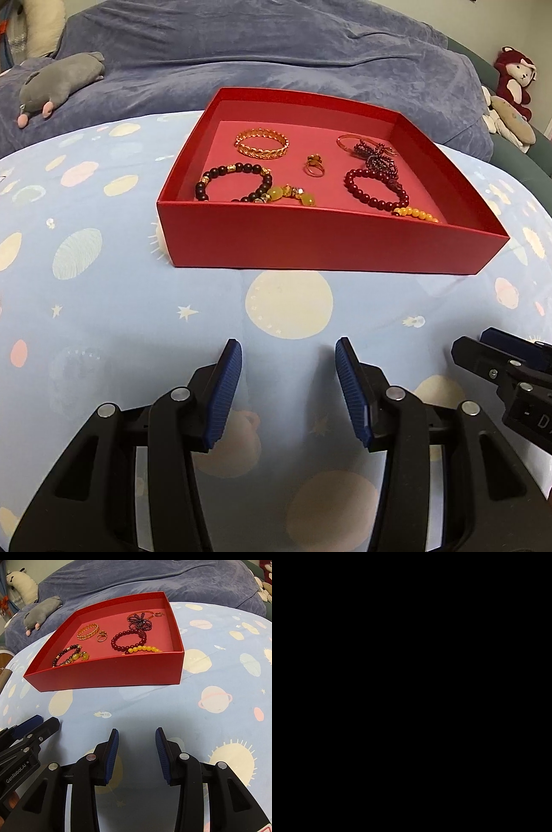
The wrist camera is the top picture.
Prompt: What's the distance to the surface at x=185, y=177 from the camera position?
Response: approx. 158 mm

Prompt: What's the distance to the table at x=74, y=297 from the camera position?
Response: approx. 131 mm

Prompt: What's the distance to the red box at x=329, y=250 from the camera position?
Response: approx. 146 mm

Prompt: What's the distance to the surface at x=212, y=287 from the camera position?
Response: approx. 148 mm

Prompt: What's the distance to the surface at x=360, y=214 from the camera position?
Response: approx. 124 mm

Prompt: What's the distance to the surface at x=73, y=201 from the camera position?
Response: approx. 183 mm

